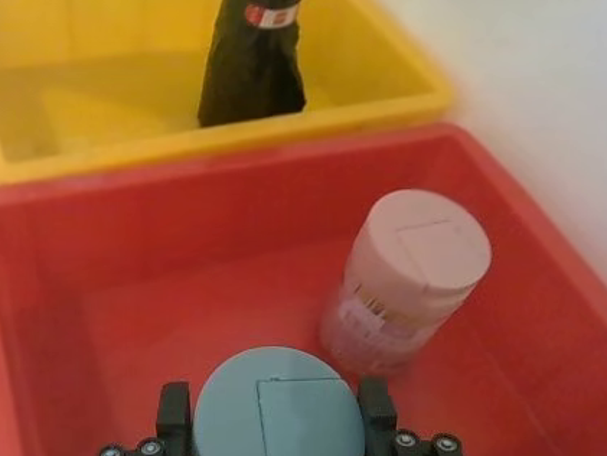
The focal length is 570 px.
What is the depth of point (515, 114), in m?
0.300
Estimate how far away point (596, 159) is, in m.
0.269
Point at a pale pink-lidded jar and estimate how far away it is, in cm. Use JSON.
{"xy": [420, 257], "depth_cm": 20.9}
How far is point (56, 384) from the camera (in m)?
0.242
